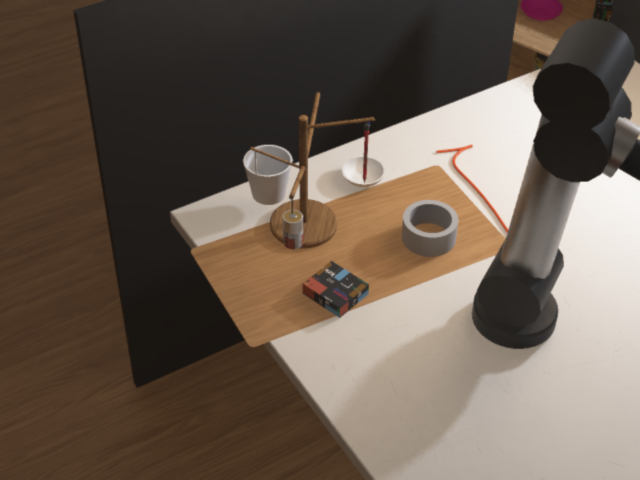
Q1. Tell me the distance from the camera to the cup at (268,174).
A1. 7.0 feet

Q2. Give me the depth of pixel (546,430).
A2. 5.9 feet

Q3. Does the gap between the lens and the box at (335,289) exceed 10 feet? Write 1 for yes and 0 for no.
A3. 0

